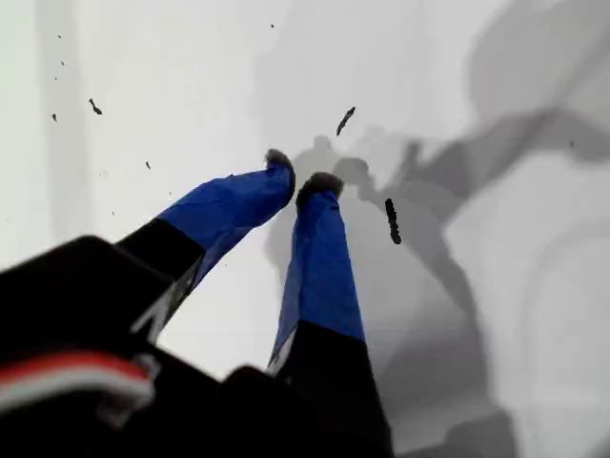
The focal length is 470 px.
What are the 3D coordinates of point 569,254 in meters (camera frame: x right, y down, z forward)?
(0.085, 0.008, 0.150)

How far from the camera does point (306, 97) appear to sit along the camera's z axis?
0.177 meters

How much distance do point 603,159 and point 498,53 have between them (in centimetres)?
4.5

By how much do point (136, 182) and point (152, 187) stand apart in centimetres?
1.0

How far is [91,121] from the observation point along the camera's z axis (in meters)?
0.233

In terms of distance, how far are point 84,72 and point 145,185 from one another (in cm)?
6.5

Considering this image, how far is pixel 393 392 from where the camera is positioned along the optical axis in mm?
189

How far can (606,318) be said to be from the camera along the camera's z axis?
14.8 centimetres

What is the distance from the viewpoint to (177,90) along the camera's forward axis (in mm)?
204

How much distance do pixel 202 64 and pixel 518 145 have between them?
0.126m

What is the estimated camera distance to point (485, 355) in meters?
0.169

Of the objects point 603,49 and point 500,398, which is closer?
point 603,49

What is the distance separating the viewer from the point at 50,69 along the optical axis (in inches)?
9.56

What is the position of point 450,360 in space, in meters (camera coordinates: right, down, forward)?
(0.055, 0.049, 0.176)

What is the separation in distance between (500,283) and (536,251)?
0.052 ft

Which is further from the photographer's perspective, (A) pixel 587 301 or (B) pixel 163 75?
(B) pixel 163 75

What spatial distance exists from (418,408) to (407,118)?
0.367 feet

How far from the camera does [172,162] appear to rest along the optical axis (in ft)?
0.695

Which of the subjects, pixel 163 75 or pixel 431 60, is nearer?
pixel 431 60

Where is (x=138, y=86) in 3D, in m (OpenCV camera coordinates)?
(-0.075, -0.065, 0.215)

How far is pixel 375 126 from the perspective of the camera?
0.169 meters
